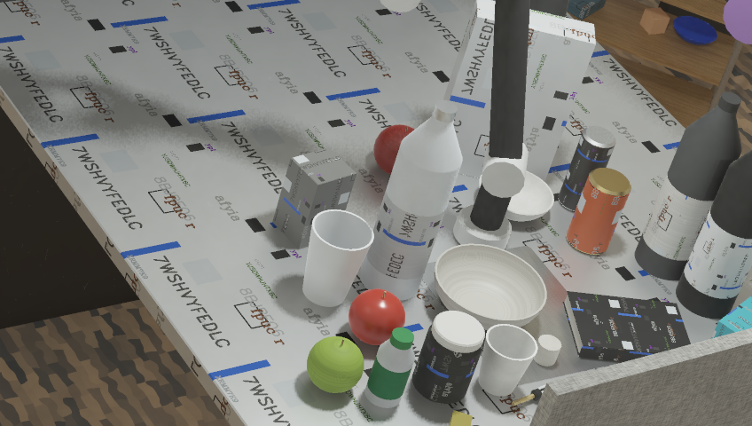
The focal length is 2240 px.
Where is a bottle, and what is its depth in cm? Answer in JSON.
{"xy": [690, 190], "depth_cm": 327.1}
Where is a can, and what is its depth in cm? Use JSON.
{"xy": [585, 162], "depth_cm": 339.0}
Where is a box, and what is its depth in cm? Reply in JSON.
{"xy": [311, 193], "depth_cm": 314.9}
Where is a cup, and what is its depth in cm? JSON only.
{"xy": [505, 358], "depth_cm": 300.7}
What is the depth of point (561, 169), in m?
3.532
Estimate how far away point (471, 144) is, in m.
3.416
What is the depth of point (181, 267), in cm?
310.7
